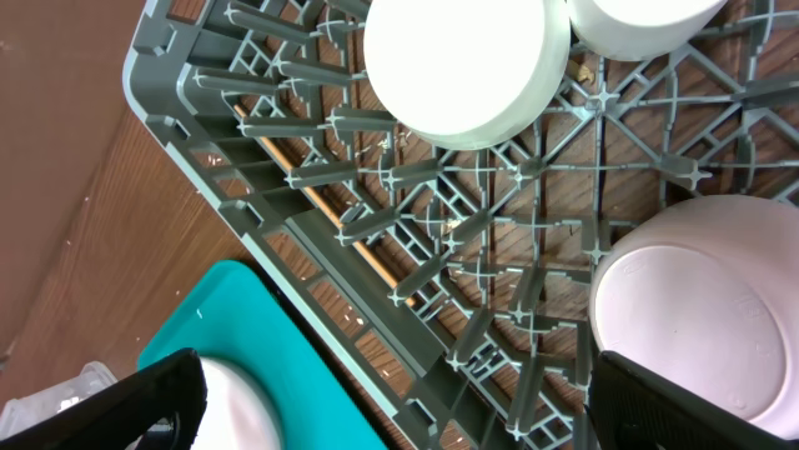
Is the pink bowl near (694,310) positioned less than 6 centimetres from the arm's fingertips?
No.
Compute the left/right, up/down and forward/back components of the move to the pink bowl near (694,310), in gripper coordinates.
13.2 centimetres to the right, 3.7 centimetres down, 7.5 centimetres forward.
